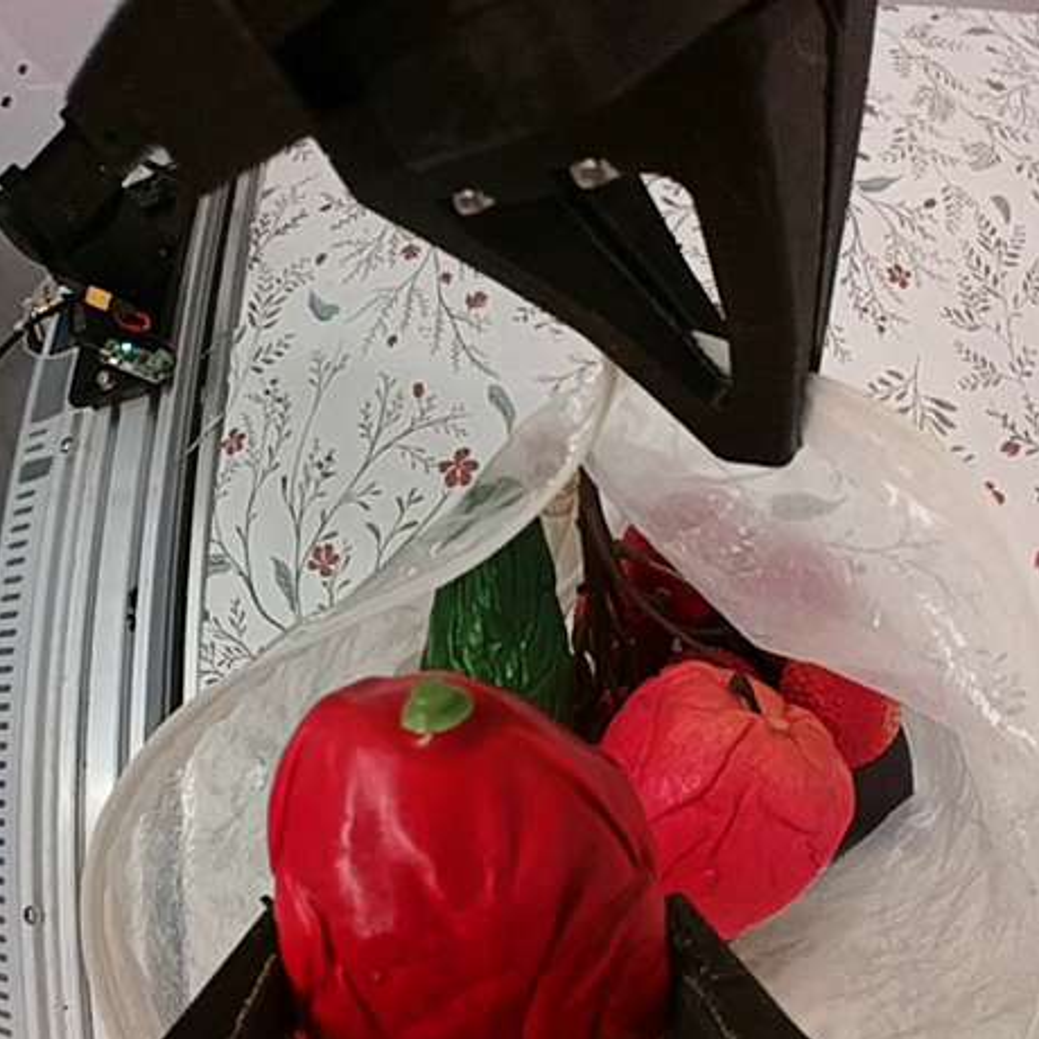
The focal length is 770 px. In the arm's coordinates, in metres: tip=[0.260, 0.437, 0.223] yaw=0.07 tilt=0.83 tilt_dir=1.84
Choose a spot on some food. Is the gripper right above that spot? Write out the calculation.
Food: pixel (473, 904)
Going straight down, the gripper lands at: (478, 929)
Gap right in the image: about 0.004 m
Gap up in the image: about 0.007 m
Image right, in the arm's axes = (cos(yaw), sin(yaw)) = (cos(0.07), sin(0.07)) = (0.998, 0.070)
Image up, in the arm's axes = (-sin(yaw), cos(yaw)) = (-0.070, 0.998)
Move = gap right * image right + gap up * image up = 0.004 * (0.998, 0.070) + 0.007 * (-0.070, 0.998) = (0.004, 0.007) m
New position = tip + move = (0.260, 0.437) + (0.004, 0.007) = (0.264, 0.444) m
Length of the move = sqrt(0.004^2 + 0.007^2) = 0.008 m
Lined up (within 0.02 m)? 0.008 < 0.02, so yes
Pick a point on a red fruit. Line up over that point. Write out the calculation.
Red fruit: pixel (739, 773)
Going straight down, the gripper lands at: (478, 929)
Gap right in the image: about 0.043 m
Gap up in the image: about 0.022 m
Image right, in the arm's axes = (cos(yaw), sin(yaw)) = (cos(0.07), sin(0.07)) = (0.998, 0.070)
Image up, in the arm's axes = (-sin(yaw), cos(yaw)) = (-0.070, 0.998)
Move = gap right * image right + gap up * image up = 0.043 * (0.998, 0.070) + 0.022 * (-0.070, 0.998) = (0.041, 0.025) m
New position = tip + move = (0.260, 0.437) + (0.041, 0.025) = (0.301, 0.462) m
Length of the move = sqrt(0.041^2 + 0.025^2) = 0.048 m
Lined up before the move (within 0.02 m)? 0.048 >= 0.02, so no
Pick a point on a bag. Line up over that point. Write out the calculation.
Bag: pixel (854, 559)
Going straight down, the gripper lands at: (478, 929)
Gap right in the image: about 0.060 m
Gap up in the image: about 0.052 m
Image right, in the arm's axes = (cos(yaw), sin(yaw)) = (cos(0.07), sin(0.07)) = (0.998, 0.070)
Image up, in the arm's axes = (-sin(yaw), cos(yaw)) = (-0.070, 0.998)
Move = gap right * image right + gap up * image up = 0.060 * (0.998, 0.070) + 0.052 * (-0.070, 0.998) = (0.056, 0.056) m
New position = tip + move = (0.260, 0.437) + (0.056, 0.056) = (0.316, 0.493) m
Length of the move = sqrt(0.056^2 + 0.056^2) = 0.079 m
Lined up before the move (within 0.02 m)? 0.079 >= 0.02, so no
